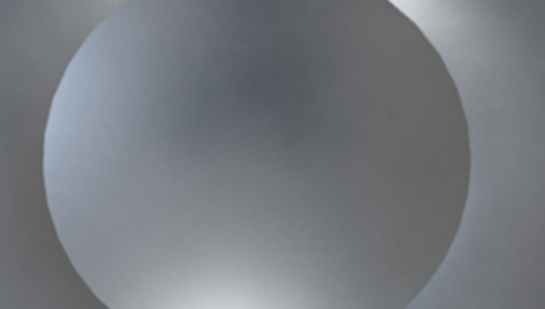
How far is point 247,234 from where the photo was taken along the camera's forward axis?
0.176 meters

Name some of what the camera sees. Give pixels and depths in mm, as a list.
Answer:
- plate [257,153]: 169 mm

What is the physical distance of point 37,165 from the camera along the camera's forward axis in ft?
0.550

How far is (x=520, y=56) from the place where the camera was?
0.158 metres

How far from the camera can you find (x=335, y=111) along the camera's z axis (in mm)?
167

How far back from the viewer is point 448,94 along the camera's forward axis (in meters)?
0.167

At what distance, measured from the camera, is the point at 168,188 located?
0.562 feet

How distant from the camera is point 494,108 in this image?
165 millimetres

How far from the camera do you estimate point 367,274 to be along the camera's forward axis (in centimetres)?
18.0
